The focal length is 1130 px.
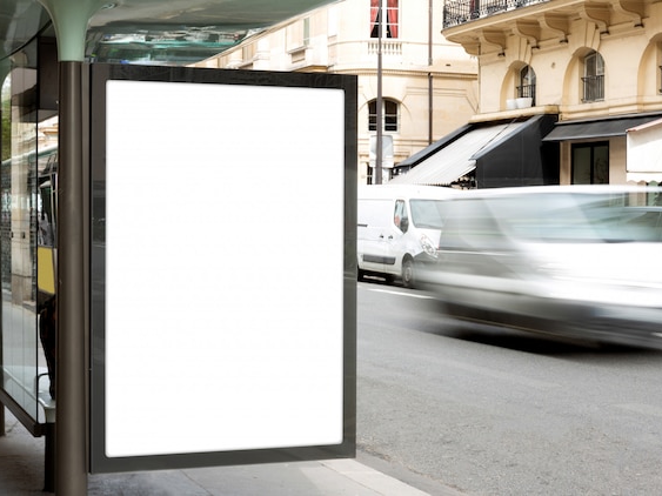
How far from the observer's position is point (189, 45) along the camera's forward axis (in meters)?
6.70

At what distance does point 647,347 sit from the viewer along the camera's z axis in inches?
503

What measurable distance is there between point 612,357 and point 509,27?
21.6m

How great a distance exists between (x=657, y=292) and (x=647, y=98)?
16.1 meters

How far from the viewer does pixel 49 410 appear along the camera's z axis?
5.23m

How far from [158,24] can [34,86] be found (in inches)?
28.2

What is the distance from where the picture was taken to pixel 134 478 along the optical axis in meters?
6.10

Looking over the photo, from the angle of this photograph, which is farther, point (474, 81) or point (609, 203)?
point (474, 81)

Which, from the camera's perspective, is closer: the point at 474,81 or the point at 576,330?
the point at 576,330

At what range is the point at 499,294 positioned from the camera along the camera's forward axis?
13536 millimetres

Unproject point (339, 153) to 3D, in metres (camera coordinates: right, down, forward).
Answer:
(0.04, -0.41, 4.93)

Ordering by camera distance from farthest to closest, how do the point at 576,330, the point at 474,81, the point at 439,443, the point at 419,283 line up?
the point at 474,81 → the point at 419,283 → the point at 576,330 → the point at 439,443

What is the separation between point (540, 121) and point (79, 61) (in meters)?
27.2

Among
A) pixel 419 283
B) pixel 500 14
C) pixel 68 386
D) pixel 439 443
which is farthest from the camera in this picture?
pixel 500 14

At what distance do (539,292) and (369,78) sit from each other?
30.1 meters

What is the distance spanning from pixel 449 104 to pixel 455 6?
842 cm

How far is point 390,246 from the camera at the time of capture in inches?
887

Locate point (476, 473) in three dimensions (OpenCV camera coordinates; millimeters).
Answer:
(948, 1464, 7350)

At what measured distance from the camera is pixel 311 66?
44036 millimetres

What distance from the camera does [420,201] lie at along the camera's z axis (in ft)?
72.4

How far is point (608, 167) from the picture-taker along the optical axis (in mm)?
29272

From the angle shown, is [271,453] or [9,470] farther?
[9,470]

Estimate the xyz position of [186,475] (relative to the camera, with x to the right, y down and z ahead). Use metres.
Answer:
(-0.79, 1.25, 6.21)
